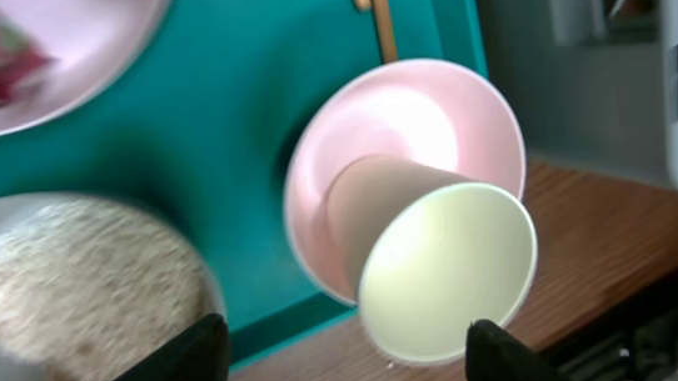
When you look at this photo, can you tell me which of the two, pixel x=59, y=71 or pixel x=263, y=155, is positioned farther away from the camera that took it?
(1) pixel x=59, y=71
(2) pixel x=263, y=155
2
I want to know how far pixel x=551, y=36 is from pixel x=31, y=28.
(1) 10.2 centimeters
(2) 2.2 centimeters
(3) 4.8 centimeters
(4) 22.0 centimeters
4
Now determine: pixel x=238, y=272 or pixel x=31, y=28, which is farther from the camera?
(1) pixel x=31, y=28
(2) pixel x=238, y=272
2
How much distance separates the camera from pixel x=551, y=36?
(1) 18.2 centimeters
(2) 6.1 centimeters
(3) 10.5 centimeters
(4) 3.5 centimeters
1
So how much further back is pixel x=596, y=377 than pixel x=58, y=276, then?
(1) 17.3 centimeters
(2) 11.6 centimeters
2
